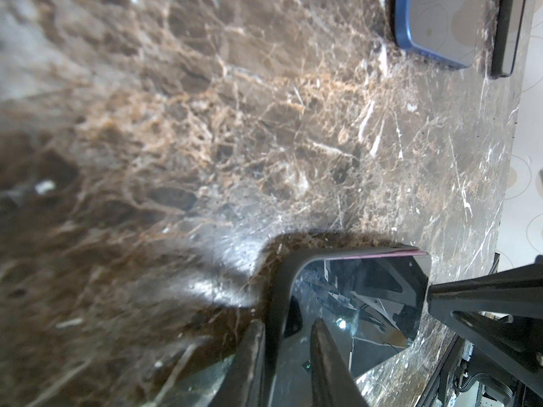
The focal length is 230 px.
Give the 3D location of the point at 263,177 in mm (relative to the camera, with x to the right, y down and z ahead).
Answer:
(-3, -10, 90)

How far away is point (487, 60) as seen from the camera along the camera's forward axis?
25.0cm

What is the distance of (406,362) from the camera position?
22.1 centimetres

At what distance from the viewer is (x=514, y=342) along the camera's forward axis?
0.493ft

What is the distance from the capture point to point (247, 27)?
7.8 centimetres

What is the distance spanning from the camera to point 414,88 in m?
0.153

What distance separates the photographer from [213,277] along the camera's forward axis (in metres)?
0.083

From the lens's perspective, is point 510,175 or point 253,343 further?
point 510,175

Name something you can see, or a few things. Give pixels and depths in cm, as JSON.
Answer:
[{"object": "dark phone case", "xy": [282, 282], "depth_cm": 9.6}]

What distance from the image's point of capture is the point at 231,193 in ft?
0.272

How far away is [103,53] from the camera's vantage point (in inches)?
2.28

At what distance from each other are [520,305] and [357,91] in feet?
0.525

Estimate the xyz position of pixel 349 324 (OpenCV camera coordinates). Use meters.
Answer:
(0.042, 0.061, 0.120)

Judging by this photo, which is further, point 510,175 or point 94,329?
point 510,175

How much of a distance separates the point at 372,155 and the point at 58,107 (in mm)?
134

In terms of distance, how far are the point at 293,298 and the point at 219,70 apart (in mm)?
84

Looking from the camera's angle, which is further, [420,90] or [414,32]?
[420,90]
